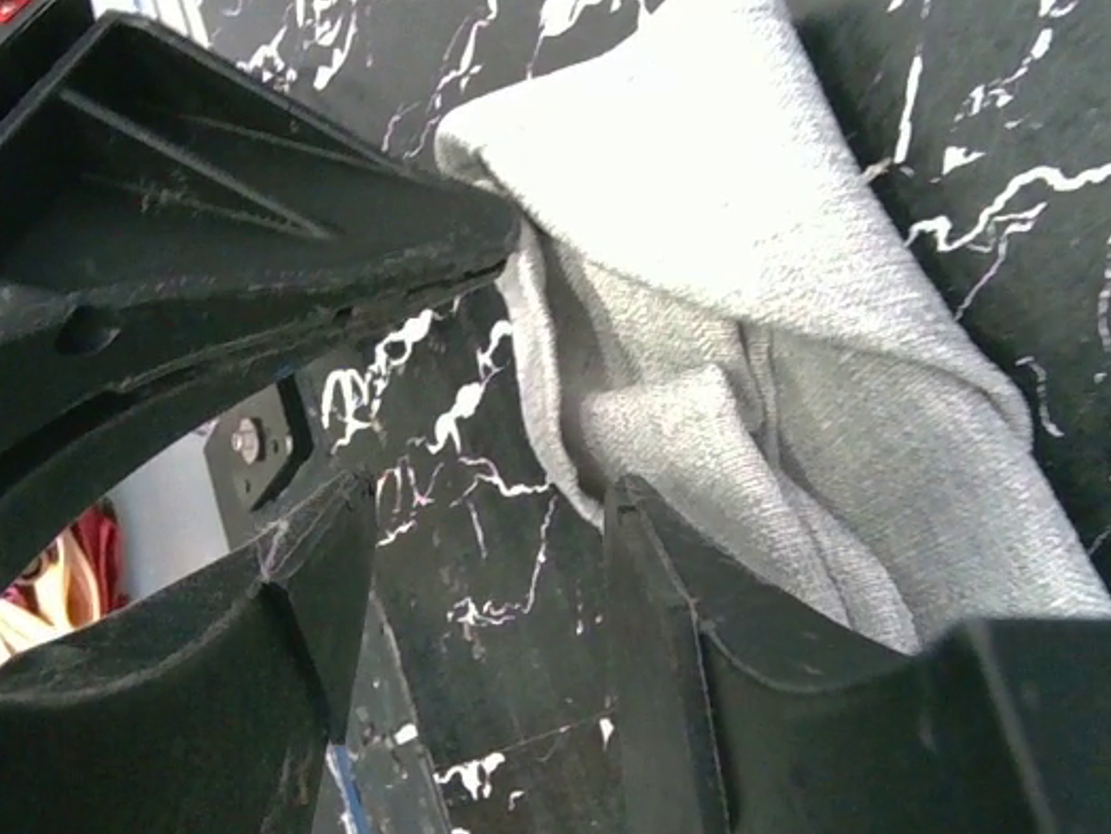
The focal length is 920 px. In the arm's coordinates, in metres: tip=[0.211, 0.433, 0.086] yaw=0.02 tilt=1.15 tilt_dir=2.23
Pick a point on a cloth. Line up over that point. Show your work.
Cloth: pixel (751, 363)
Spot straight below the gripper: (746, 457)
Offset right in the picture ≈ 0.015 m
Offset up in the picture ≈ 0.021 m
Picture right, in the arm's axes = (cos(yaw), sin(yaw)) = (cos(0.02), sin(0.02)) = (1.000, 0.020)
Picture up, in the arm's axes = (-sin(yaw), cos(yaw)) = (-0.020, 1.000)
Move = offset right * picture right + offset up * picture up = 0.015 * (1.000, 0.020) + 0.021 * (-0.020, 1.000) = (0.015, 0.021) m
New position = tip + move = (0.211, 0.433) + (0.015, 0.021) = (0.226, 0.454) m
Length of the move = sqrt(0.015^2 + 0.021^2) = 0.026 m
Lined up already (within 0.02 m)? 0.026 >= 0.02, so no
